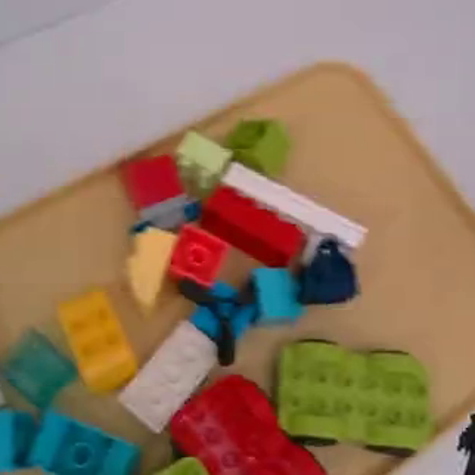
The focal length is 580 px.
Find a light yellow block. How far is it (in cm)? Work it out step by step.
Location: (154, 244)
Endpoints: (137, 299), (158, 229)
Size in the image = √((158 − 137)² + (299 − 229)²) = 73 px
Physical size ≈ 4.7 cm
Depth = focal length × physical size ÷ size in the image = 580 × 4.7 ÷ 73 = 37.3 cm
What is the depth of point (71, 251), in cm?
38.5
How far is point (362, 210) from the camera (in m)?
0.420
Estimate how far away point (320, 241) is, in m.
0.371
